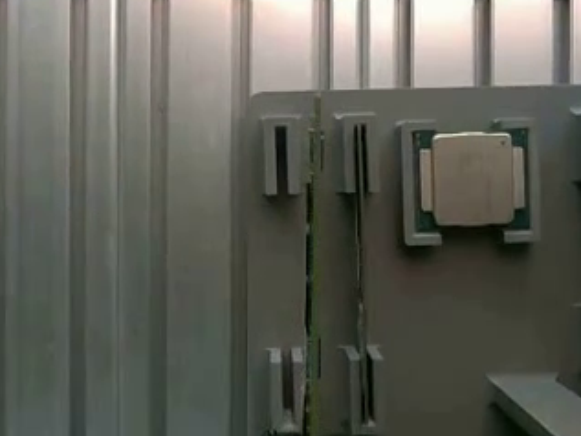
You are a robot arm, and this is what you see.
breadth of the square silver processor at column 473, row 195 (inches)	1.5
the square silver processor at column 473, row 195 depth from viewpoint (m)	0.336
